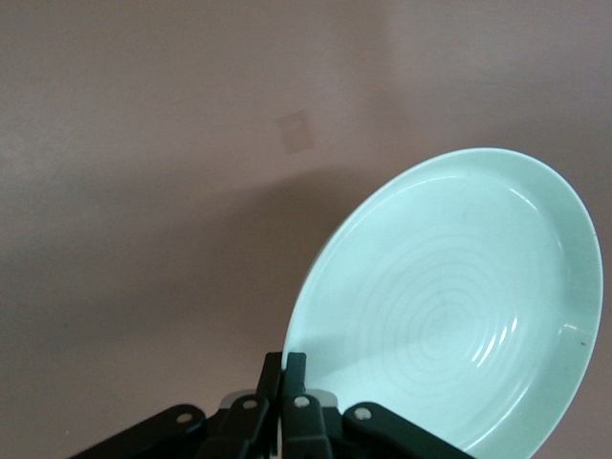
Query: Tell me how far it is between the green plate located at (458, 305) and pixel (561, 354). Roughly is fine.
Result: approx. 0.08 m
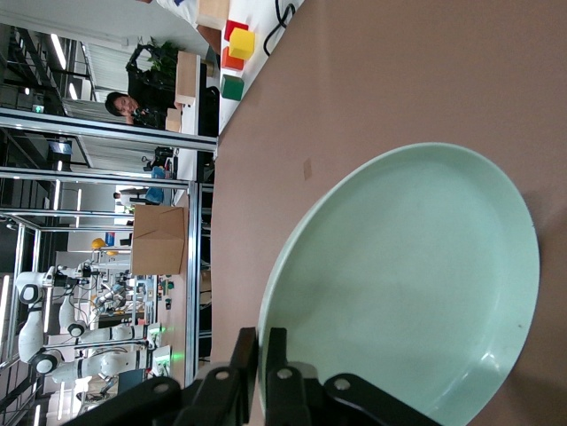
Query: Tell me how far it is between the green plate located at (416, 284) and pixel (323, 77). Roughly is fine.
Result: approx. 0.36 m
